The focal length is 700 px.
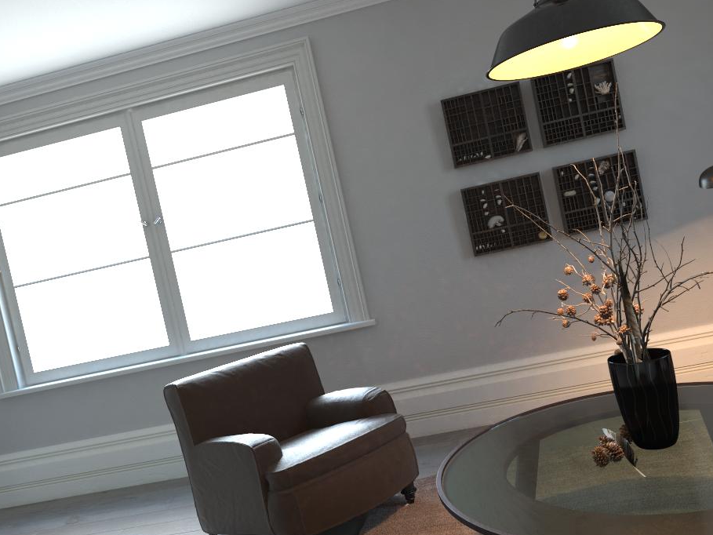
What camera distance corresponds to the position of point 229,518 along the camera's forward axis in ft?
10.1

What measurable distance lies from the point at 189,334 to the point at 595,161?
276cm

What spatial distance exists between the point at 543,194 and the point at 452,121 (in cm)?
71

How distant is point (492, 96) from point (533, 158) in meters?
0.44

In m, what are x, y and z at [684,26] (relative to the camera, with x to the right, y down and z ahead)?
(1.88, -1.38, 3.99)

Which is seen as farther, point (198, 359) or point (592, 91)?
point (198, 359)

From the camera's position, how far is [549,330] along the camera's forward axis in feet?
13.8

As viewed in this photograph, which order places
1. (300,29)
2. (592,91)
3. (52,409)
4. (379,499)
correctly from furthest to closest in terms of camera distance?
(52,409) → (300,29) → (592,91) → (379,499)

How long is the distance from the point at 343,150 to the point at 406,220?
0.59 meters

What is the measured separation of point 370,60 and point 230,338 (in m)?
1.97

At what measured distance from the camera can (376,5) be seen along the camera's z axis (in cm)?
423

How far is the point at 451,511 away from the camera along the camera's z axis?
1914 millimetres

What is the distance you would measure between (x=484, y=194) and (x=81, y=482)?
3243mm

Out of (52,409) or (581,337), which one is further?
(52,409)

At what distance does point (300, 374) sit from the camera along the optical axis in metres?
3.66

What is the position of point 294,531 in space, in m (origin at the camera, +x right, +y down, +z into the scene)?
(-0.25, 1.05, 2.78)

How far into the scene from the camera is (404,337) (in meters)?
4.33

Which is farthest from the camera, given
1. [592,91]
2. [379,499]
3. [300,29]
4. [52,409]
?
[52,409]

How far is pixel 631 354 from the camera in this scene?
207 centimetres

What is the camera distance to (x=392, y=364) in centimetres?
435

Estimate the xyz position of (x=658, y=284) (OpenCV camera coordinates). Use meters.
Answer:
(1.78, 0.10, 4.11)

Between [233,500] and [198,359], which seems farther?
[198,359]

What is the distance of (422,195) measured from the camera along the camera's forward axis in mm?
4263
